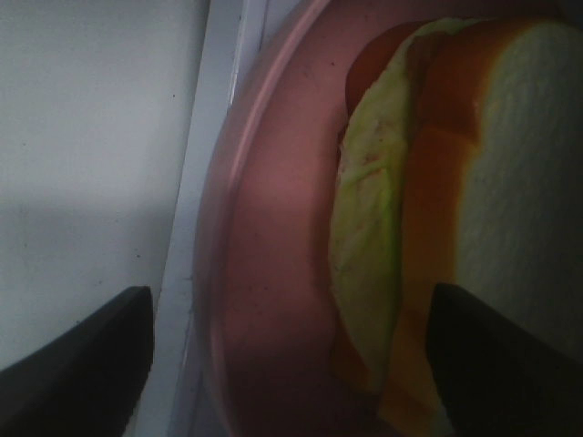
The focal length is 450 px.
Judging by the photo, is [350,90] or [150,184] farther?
[150,184]

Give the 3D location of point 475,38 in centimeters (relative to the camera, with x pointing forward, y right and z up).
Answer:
(14.6, 5.8, 5.2)

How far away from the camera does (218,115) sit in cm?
15.3

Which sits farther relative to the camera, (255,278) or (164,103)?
(164,103)

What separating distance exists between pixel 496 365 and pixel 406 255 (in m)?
0.066

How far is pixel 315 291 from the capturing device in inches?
6.80

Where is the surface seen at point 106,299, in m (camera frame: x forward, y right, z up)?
(0.184, -0.074, -0.039)

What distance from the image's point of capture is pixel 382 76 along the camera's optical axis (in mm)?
155

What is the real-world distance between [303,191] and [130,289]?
0.071 m

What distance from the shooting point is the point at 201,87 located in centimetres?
16.5

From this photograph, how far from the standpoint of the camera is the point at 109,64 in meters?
0.171

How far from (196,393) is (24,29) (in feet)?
0.450

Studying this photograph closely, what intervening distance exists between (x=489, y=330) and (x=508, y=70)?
0.089 m

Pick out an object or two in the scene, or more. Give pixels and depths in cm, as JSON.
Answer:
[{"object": "pink plate", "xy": [274, 274], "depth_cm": 16.1}]

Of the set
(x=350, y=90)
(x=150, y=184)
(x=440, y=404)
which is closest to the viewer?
(x=440, y=404)

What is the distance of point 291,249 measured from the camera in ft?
0.537

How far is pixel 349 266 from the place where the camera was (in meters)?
0.157

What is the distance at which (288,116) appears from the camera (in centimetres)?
15.6
